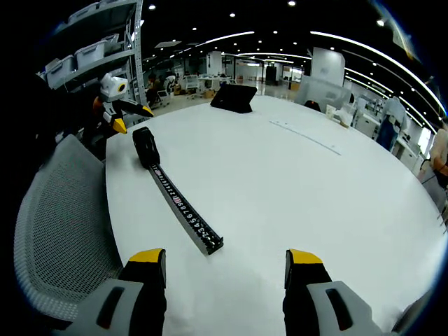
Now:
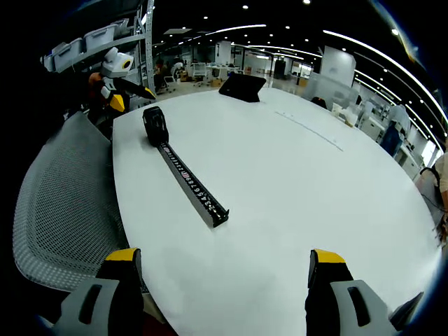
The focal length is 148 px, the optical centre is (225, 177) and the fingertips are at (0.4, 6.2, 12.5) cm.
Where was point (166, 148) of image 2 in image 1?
[157, 170]
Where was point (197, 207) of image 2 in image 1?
[190, 234]
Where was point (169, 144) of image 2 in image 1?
[160, 166]
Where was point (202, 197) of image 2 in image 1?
[195, 224]
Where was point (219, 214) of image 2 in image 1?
[214, 241]
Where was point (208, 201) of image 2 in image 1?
[201, 227]
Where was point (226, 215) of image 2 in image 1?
[220, 242]
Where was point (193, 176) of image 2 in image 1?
[185, 201]
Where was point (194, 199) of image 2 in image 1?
[187, 226]
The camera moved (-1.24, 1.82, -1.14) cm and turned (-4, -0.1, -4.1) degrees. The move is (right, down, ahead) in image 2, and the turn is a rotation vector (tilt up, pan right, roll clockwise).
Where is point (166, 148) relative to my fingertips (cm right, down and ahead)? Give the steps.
Match in image 1: (157, 170)
Lens distortion: small
With the camera's turn undone = (157, 170) rotated by (4, 0.1, 4.1) degrees = (158, 155)
Shift in x = 158 - 166 = -8 px, too small to triangulate
Estimated depth: about 30.3 cm
Right of the camera: about -13.1 cm
Down from the camera: about -6.4 cm
Offset = (right, down, depth) - fingertips = (-13.1, -6.4, 30.3) - (0.4, 6.2, 12.5) = (-13.5, -12.6, 17.8) cm
Between the fingers? no
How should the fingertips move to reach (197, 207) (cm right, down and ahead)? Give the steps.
Match in image 1: (190, 234)
Lens distortion: too large to triangulate
Estimated depth: about 20.6 cm
Right of the camera: about -4.1 cm
Down from the camera: about 4.3 cm
Offset = (right, down, depth) - fingertips = (-4.1, 4.3, 20.6) - (0.4, 6.2, 12.5) = (-4.5, -1.9, 8.1) cm
Between the fingers? no
